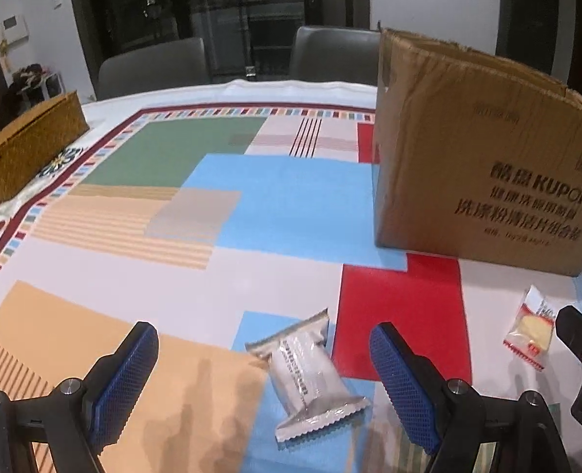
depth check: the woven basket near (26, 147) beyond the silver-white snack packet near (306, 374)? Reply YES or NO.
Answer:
YES
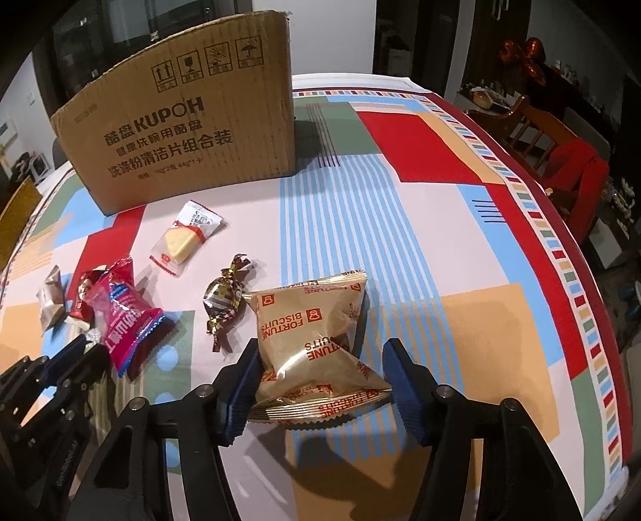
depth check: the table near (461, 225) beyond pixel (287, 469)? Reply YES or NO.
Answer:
YES
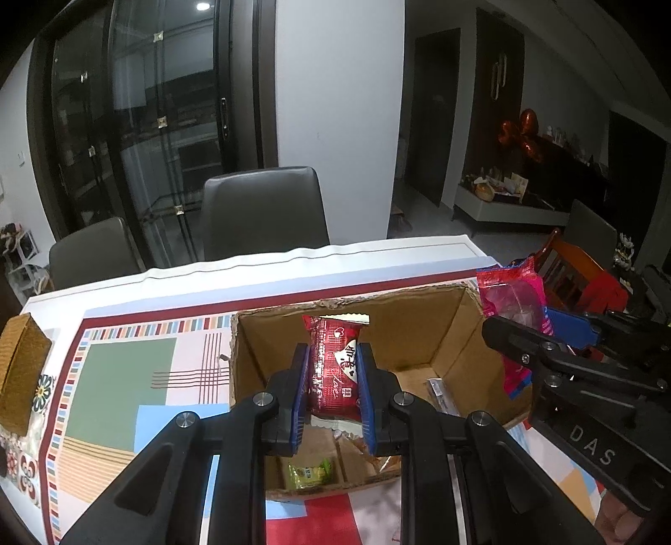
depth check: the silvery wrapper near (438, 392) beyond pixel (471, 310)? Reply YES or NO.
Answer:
YES
